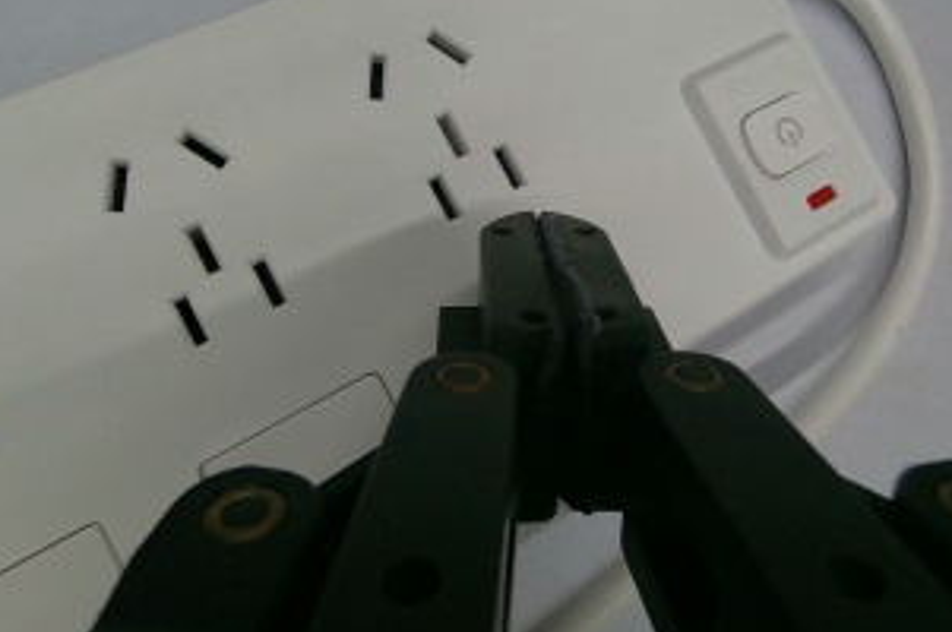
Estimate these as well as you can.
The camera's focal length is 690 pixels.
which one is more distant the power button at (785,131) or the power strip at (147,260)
The power button, by depth.

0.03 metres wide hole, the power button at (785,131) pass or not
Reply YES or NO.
YES

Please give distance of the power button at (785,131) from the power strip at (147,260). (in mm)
Just about 114 millimetres.

